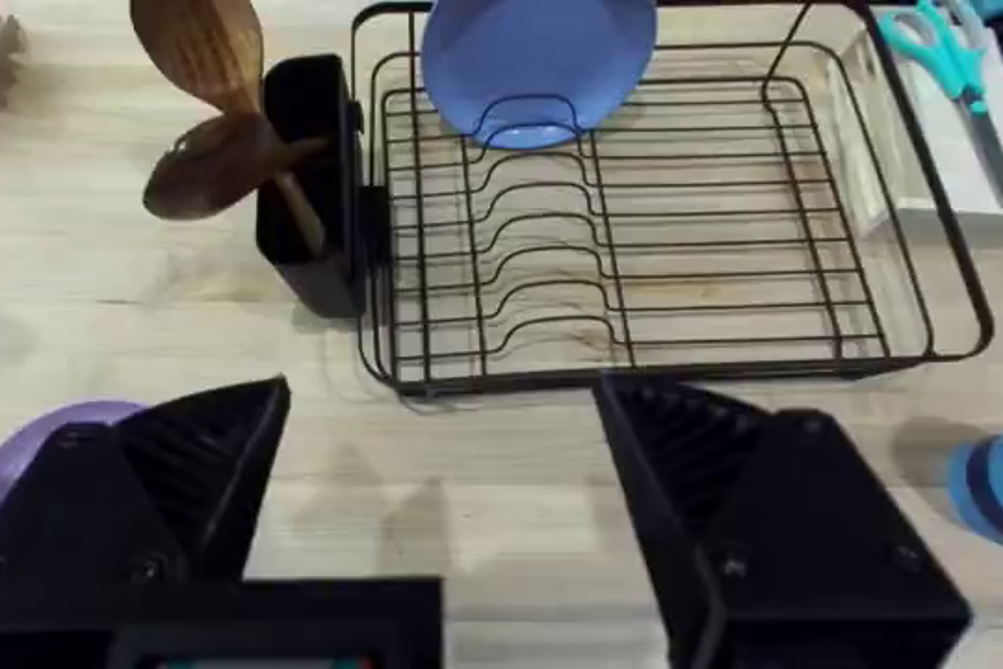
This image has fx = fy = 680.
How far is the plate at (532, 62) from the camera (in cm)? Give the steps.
True size: about 17.0 cm
Opposite edges: (424, 74), (641, 74)
Size in pixels = 641 - 424 = 217 px
Distance = focal length * true size / size in pixels = 680 * 17.0 / 217 = 53.3 cm
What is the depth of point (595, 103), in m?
0.548
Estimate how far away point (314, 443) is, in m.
0.481
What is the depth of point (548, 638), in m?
0.437
